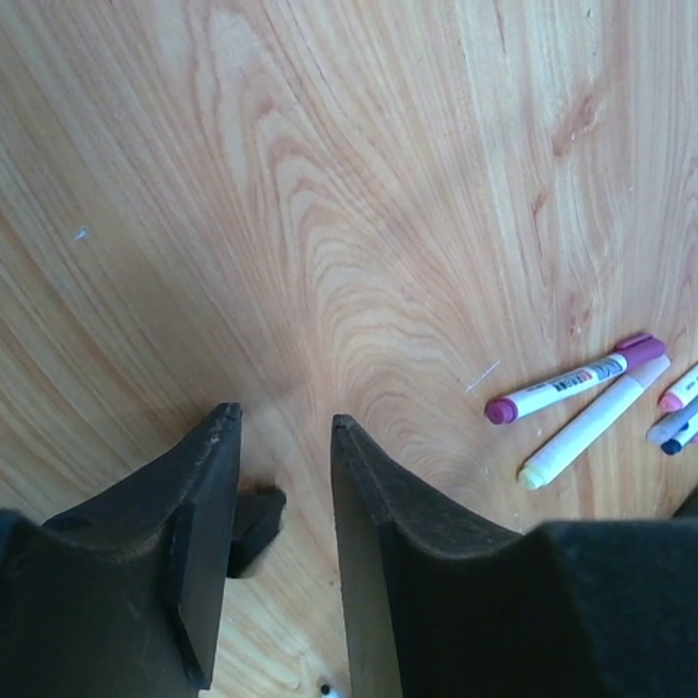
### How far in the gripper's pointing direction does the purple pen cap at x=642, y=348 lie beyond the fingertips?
11.1 cm

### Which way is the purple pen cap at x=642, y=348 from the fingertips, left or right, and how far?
right: 18.2 cm

